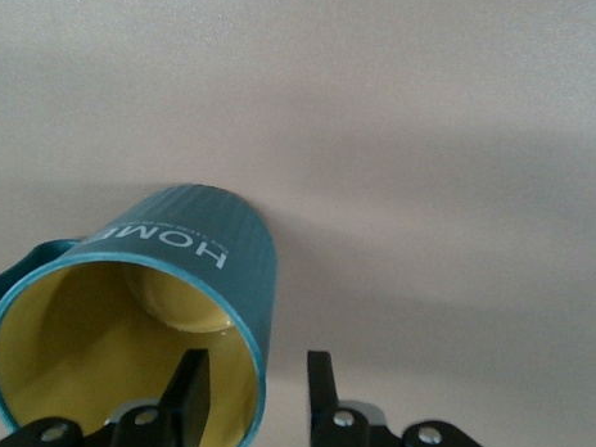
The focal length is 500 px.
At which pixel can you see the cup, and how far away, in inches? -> 181,256, 5.6 inches
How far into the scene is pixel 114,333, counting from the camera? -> Roughly 8.4 inches
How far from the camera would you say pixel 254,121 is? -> Roughly 8.6 inches
